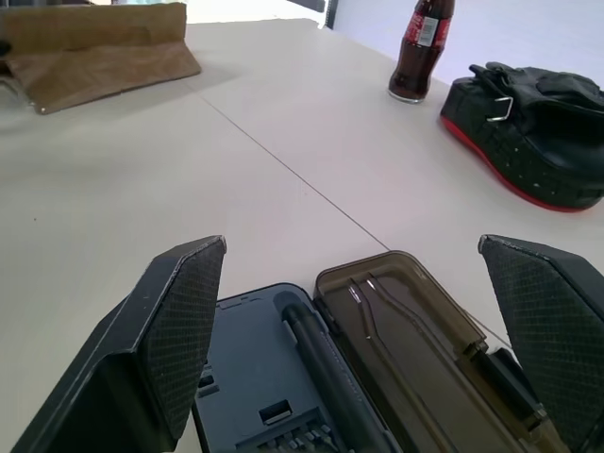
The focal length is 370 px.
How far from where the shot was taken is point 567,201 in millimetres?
354

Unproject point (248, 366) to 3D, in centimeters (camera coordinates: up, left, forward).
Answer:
(-7.0, 2.5, 18.6)

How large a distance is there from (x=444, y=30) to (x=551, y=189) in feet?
0.79

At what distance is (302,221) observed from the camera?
0.29 metres

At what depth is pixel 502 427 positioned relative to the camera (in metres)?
0.19

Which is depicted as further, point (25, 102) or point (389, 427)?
point (25, 102)

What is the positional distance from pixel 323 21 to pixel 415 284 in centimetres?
88.3

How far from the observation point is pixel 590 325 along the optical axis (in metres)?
0.06

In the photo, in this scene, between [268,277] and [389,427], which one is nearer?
[389,427]

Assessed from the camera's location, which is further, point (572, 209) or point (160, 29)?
point (160, 29)

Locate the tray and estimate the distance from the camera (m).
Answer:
[256, 377], 0.182 m

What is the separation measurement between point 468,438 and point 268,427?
0.329 feet

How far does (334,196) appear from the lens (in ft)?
1.07

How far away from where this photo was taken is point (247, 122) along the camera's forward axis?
1.336ft

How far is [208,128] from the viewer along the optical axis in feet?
1.26

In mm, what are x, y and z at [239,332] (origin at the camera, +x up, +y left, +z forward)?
(-57, 31, 199)

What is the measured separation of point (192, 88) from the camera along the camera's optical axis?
45.2 cm

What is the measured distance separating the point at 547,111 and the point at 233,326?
1.137ft
